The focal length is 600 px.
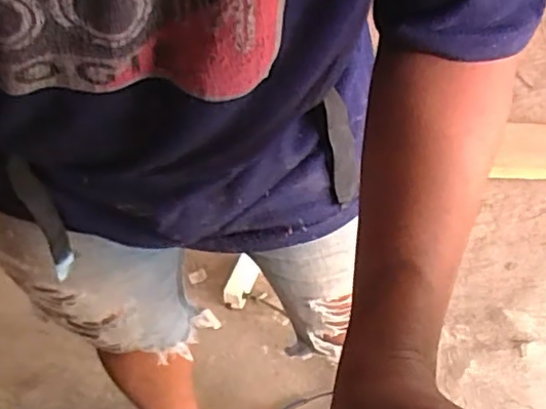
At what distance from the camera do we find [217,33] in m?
0.314

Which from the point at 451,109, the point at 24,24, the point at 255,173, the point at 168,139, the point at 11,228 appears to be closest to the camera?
the point at 24,24

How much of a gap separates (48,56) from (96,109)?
5.0 cm

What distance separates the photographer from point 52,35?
0.323 meters

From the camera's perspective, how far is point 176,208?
1.843ft

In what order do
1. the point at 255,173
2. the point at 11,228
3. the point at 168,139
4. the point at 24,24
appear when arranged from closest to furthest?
1. the point at 24,24
2. the point at 168,139
3. the point at 255,173
4. the point at 11,228

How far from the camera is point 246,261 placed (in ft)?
5.162

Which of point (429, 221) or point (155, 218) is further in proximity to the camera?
point (155, 218)

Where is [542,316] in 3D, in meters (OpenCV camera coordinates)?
(0.674, 0.282, 1.393)

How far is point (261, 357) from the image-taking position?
4.791 ft

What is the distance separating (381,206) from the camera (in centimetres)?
34.6

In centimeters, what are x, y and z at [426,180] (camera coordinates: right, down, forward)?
(8.9, -1.4, 33.9)

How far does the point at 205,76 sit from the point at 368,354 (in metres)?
0.168

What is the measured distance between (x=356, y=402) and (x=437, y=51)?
213 millimetres

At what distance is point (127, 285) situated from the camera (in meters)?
0.766

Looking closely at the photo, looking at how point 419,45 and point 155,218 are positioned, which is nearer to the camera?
point 419,45

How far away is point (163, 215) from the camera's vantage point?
561 mm

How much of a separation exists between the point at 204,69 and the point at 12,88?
9.6 cm

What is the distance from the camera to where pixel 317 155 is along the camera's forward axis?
559mm

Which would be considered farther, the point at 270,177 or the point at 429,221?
the point at 270,177

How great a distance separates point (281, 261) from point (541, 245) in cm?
119.9

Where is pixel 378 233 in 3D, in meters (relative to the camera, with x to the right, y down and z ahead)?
(0.060, 0.016, 0.337)

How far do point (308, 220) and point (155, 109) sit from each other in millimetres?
246
